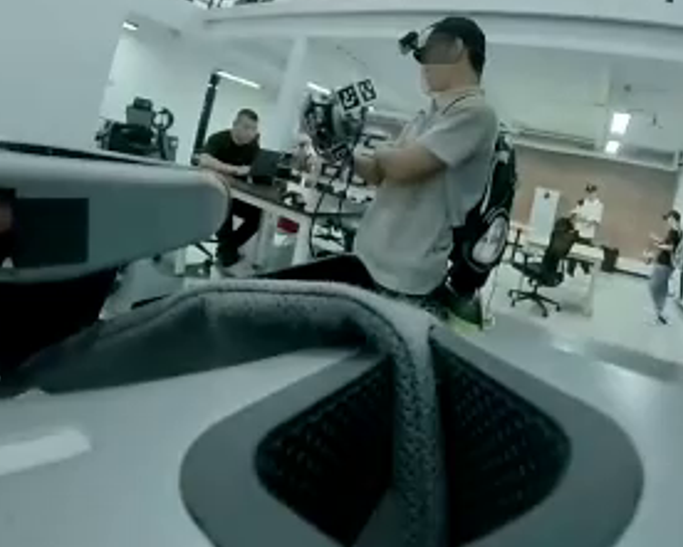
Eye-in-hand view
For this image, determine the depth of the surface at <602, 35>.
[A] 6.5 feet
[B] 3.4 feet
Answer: A
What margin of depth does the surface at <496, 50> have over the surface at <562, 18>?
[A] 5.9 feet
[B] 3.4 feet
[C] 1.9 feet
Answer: C
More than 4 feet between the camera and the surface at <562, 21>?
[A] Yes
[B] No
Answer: A
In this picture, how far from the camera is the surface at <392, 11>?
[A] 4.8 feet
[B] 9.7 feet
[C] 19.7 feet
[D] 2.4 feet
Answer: B
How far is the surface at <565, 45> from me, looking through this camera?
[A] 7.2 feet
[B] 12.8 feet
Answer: A
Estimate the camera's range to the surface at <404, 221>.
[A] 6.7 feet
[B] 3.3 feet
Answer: B
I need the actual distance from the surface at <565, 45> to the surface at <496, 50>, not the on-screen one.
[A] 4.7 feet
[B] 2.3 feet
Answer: B
